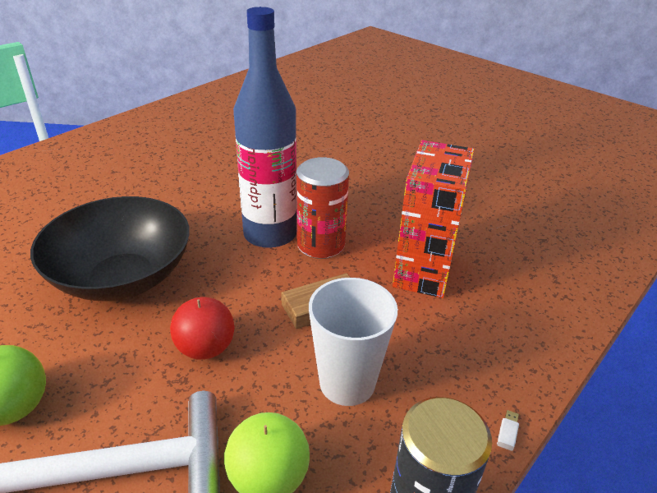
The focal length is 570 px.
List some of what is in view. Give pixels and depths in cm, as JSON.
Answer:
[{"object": "bowl", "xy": [111, 247], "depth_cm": 76.1}, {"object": "box", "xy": [431, 217], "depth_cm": 64.6}, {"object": "bottle", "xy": [265, 140], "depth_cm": 68.2}, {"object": "can", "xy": [322, 207], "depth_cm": 71.0}]

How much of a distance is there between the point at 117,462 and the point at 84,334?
196 mm

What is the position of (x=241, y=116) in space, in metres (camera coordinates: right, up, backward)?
(-0.103, 0.154, -0.674)

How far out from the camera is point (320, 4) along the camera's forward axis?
2602 millimetres

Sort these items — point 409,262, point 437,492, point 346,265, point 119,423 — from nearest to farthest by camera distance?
point 437,492, point 119,423, point 409,262, point 346,265

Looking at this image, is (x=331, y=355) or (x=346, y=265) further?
(x=346, y=265)

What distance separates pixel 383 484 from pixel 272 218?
1.204 feet

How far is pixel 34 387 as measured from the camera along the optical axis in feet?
1.765

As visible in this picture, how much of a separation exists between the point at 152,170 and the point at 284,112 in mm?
352

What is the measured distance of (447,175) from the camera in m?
0.632

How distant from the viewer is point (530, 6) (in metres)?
2.545

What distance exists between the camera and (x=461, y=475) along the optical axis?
399mm

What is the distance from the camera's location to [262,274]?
738 mm

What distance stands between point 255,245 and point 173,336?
219mm

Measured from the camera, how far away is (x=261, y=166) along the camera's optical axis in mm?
703

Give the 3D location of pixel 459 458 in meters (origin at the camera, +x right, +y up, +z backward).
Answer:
(0.093, -0.150, -0.404)

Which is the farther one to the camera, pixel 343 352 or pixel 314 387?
pixel 314 387

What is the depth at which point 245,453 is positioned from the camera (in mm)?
468
